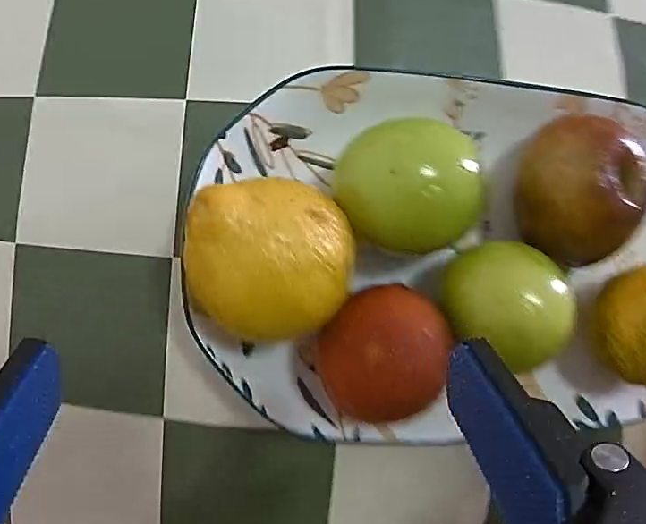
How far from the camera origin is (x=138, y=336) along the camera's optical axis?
240 mm

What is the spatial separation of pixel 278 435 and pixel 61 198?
151mm

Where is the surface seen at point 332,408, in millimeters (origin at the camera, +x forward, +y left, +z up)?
(228, -5, -62)

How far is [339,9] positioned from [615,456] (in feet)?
0.785

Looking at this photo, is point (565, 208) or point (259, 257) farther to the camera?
point (565, 208)

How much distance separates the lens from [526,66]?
0.263m

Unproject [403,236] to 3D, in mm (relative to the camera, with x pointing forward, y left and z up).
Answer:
(204, -30, 9)

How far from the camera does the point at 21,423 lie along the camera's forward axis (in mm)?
94

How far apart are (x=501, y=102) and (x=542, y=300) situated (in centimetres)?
9.4

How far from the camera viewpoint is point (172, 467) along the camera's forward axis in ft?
0.783

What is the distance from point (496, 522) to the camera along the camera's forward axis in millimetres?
252

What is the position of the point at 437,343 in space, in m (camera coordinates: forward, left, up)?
(0.197, -0.042, -0.030)

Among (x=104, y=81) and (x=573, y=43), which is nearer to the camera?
(x=104, y=81)

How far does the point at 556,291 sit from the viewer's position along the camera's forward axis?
0.206 meters

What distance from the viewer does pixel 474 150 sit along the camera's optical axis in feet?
0.694

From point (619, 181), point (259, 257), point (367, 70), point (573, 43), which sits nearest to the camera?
point (259, 257)

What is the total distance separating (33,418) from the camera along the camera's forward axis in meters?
0.100

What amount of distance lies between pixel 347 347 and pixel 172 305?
91mm

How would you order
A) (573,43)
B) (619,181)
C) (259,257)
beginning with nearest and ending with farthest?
(259,257)
(619,181)
(573,43)

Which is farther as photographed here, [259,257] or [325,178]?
[325,178]

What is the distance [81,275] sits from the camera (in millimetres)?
239

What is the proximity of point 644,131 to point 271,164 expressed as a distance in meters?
0.193

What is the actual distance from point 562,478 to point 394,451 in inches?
6.94
